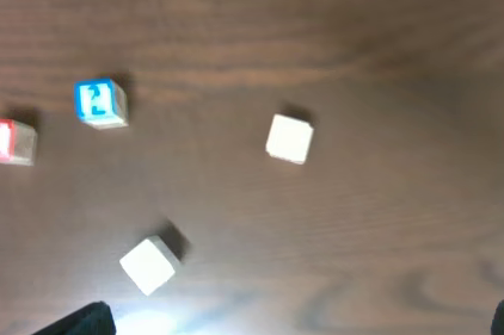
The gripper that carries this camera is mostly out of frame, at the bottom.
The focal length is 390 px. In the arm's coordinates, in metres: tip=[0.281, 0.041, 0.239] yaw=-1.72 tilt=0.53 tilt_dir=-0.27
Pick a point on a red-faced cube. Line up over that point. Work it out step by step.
Red-faced cube: pixel (2, 136)
Spot straight below the gripper: (277, 255)
Error right in the picture ≈ -0.219 m
Error up in the picture ≈ 0.094 m
Picture right, in the arm's axes = (cos(yaw), sin(yaw)) = (cos(-1.72), sin(-1.72)) = (-0.149, -0.989)
Picture up, in the arm's axes = (-sin(yaw), cos(yaw)) = (0.989, -0.149)
Move = error right × picture right + error up × picture up = -0.219 × (-0.149, -0.989) + 0.094 × (0.989, -0.149) = (0.126, 0.203) m
Goal = tip + move = (0.281, 0.041) + (0.126, 0.203) = (0.407, 0.244) m
Distance to move = √(0.126² + 0.203²) = 0.239 m
Lined up before the move (within 0.02 m)? 0.239 ≥ 0.02, so no
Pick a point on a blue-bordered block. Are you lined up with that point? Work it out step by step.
Blue-bordered block: pixel (100, 95)
Spot straight below the gripper: (277, 255)
Error right in the picture ≈ -0.145 m
Error up in the picture ≈ 0.129 m
Picture right, in the arm's axes = (cos(yaw), sin(yaw)) = (cos(-1.72), sin(-1.72)) = (-0.149, -0.989)
Picture up, in the arm's axes = (-sin(yaw), cos(yaw)) = (0.989, -0.149)
Move = error right × picture right + error up × picture up = -0.145 × (-0.149, -0.989) + 0.129 × (0.989, -0.149) = (0.149, 0.124) m
Goal = tip + move = (0.281, 0.041) + (0.149, 0.124) = (0.430, 0.165) m
Distance to move = √(0.149² + 0.124²) = 0.194 m
Lined up (within 0.02 m)? 0.194 ≥ 0.02, so no
